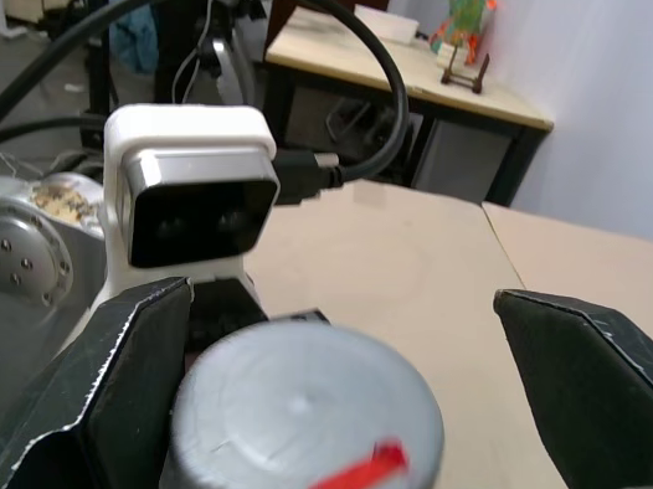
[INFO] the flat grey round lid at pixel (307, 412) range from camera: 82 millimeters
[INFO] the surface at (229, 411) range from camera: 81 millimeters
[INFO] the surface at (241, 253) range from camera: 167 millimeters
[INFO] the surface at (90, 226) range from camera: 231 millimeters
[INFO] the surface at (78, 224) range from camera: 230 millimeters
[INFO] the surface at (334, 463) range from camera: 74 millimeters
